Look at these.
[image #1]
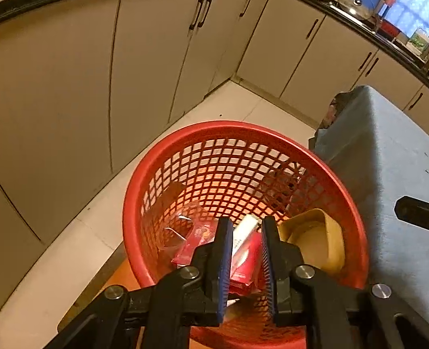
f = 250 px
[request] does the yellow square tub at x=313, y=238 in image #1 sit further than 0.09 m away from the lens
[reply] yes
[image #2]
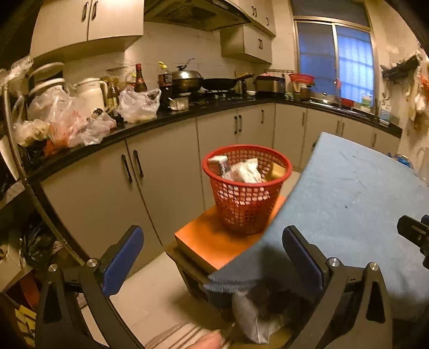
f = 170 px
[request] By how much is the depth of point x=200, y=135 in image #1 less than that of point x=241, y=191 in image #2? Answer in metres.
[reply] 0.092 m
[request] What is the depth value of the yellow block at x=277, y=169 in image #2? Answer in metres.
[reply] 0.352 m
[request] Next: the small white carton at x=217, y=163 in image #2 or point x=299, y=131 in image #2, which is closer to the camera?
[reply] the small white carton at x=217, y=163 in image #2
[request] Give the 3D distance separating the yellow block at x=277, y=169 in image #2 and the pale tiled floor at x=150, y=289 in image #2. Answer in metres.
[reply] 0.917 m
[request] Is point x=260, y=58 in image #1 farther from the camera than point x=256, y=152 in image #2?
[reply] yes
